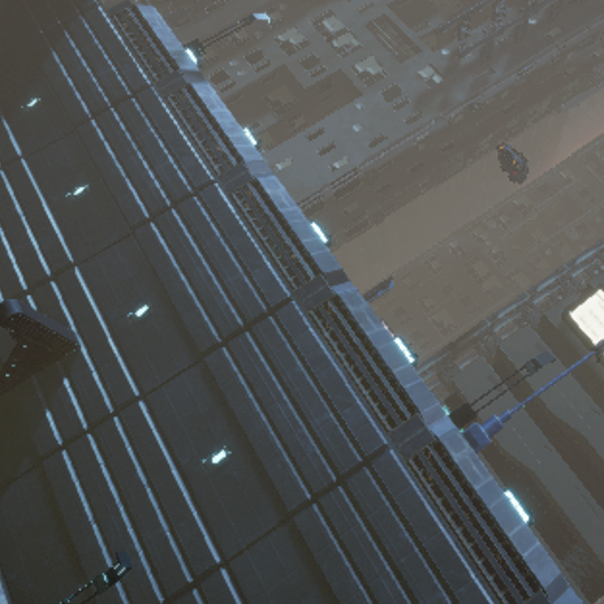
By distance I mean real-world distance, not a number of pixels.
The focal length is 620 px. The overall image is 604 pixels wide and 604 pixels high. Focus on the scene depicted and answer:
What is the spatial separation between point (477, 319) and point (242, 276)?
4144 cm

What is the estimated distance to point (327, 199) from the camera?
135 feet

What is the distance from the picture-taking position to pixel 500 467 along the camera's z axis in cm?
3048

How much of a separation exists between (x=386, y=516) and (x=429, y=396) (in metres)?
4.07

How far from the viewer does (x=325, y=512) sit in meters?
19.1

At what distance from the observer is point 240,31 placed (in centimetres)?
4602

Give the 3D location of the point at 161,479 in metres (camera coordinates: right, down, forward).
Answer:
(-4.29, 5.47, 20.42)

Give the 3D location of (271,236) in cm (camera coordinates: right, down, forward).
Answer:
(-107, -253, 2325)

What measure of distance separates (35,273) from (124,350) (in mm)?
4885

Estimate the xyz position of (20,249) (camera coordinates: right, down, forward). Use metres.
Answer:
(-10.56, -2.09, 24.65)

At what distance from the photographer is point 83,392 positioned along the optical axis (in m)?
22.0

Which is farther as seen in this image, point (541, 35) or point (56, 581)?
point (541, 35)

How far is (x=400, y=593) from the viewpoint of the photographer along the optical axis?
1786 cm

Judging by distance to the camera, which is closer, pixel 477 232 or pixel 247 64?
pixel 247 64

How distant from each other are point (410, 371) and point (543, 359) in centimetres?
546

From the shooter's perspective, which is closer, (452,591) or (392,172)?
(452,591)

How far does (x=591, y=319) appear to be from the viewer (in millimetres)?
30264

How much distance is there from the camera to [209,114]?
2589 cm

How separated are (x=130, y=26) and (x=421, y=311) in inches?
1602

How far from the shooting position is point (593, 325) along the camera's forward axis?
30200 mm

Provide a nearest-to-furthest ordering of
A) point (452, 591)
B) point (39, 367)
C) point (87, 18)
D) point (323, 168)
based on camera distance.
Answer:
1. point (452, 591)
2. point (39, 367)
3. point (87, 18)
4. point (323, 168)

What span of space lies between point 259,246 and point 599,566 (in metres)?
21.4

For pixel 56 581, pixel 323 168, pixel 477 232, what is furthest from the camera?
pixel 477 232
